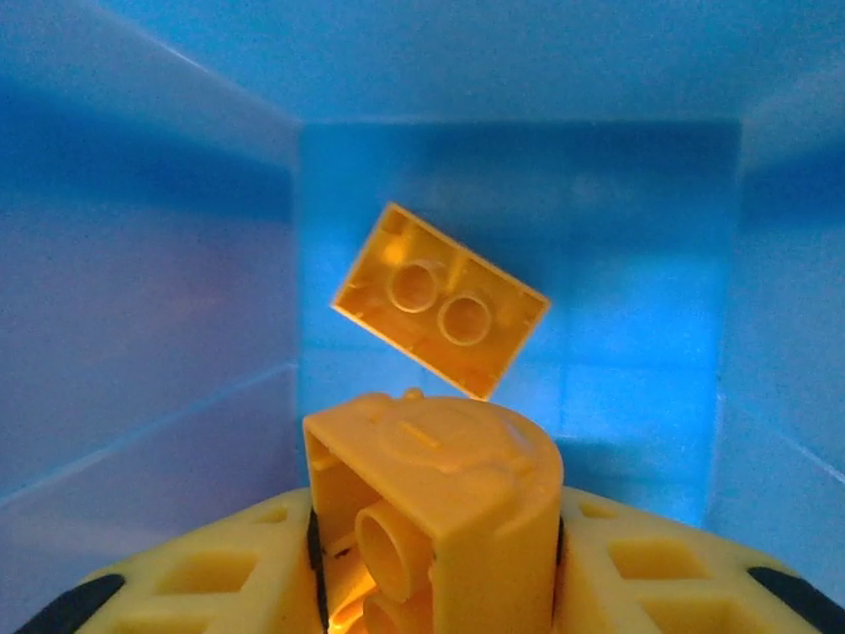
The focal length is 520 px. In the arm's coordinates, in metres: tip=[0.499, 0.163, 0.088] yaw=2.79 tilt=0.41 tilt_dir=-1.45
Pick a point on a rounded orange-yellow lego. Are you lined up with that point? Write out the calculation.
Rounded orange-yellow lego: at (436, 489)
Going straight down, the gripper lands at: (432, 513)
Offset right in the picture ≈ 0.006 m
Offset up in the picture ≈ 0.016 m
Picture right, in the arm's axes = (cos(yaw), sin(yaw)) = (cos(2.79), sin(2.79)) = (-0.939, 0.344)
Picture up, in the arm's axes = (-sin(yaw), cos(yaw)) = (-0.344, -0.939)
Move = offset right * picture right + offset up * picture up = 0.006 * (-0.939, 0.344) + 0.016 * (-0.344, -0.939) = (-0.011, -0.013) m
Target = tip + move = (0.499, 0.163) + (-0.011, -0.013) = (0.488, 0.150) m
Distance to move = sqrt((-0.011)^2 + (-0.013)^2) = 0.017 m
Lined up (within 0.02 m)? 0.017 < 0.02, so yes
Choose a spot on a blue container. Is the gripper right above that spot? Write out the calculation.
Blue container: at (159, 291)
Going straight down, the gripper lands at: (432, 513)
Offset right in the picture ≈ -0.056 m
Offset up in the picture ≈ 0.040 m
Picture right, in the arm's axes = (cos(yaw), sin(yaw)) = (cos(2.79), sin(2.79)) = (-0.939, 0.344)
Picture up, in the arm's axes = (-sin(yaw), cos(yaw)) = (-0.344, -0.939)
Move = offset right * picture right + offset up * picture up = -0.056 * (-0.939, 0.344) + 0.040 * (-0.344, -0.939) = (0.039, -0.057) m
Target = tip + move = (0.499, 0.163) + (0.039, -0.057) = (0.538, 0.106) m
Distance to move = sqrt(0.039^2 + (-0.057)^2) = 0.069 m
Lined up (within 0.02 m)? 0.069 >= 0.02, so no
